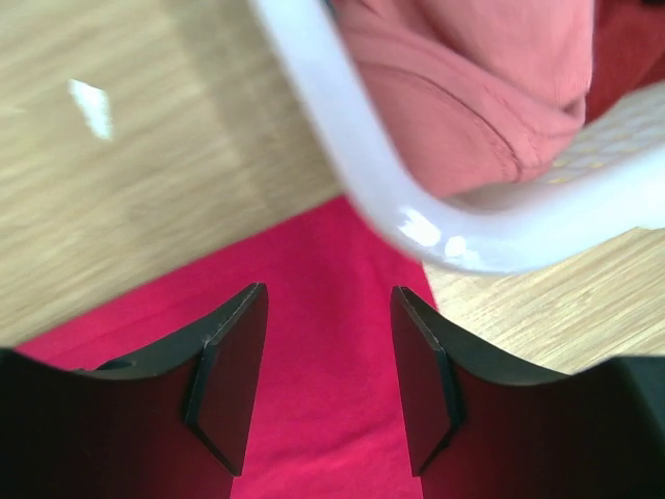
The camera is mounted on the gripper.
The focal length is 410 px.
> Point <251, 157> closer than 400 millimetres to the lens?
Yes.
> What distance separates point <590, 56> from the camera? No need to be exact. Don't use digits.
One hundred thirteen millimetres.
> Please determine how far apart point <590, 56> and point <356, 377> are. No need to be exact. Don't use digits.
One hundred fifty-five millimetres.
> i need the depth for point <356, 377>
No need to be exact. Don't use digits.
One hundred ninety-six millimetres.
> Please identify which of point <366, 320> and point <215, 466> is nearest the camera.
Point <215, 466>.
> Need depth of point <391, 273> from the camera. No need to be exact. Don't use digits.
One hundred ninety-six millimetres.
> Estimate, in the real 3D scene, the distance from point <366, 320> to point <158, 120>. No need to be exact. Don't use digits.
One hundred thirty-seven millimetres.
> Estimate depth: point <158, 120>. No need to be exact. Don't use digits.
One hundred ninety millimetres.
